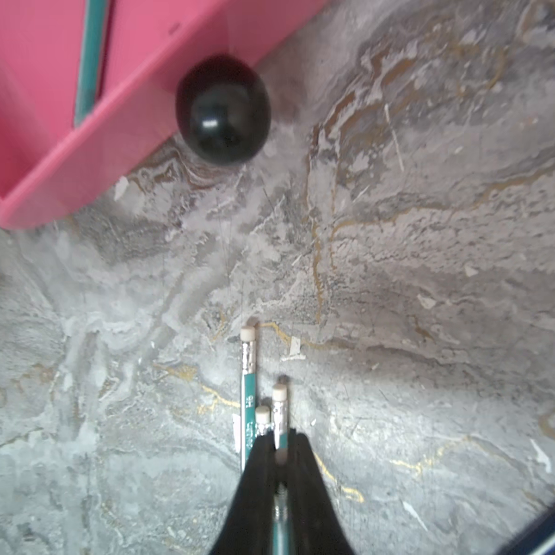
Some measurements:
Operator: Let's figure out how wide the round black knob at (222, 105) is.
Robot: Approx. 0.029 meters
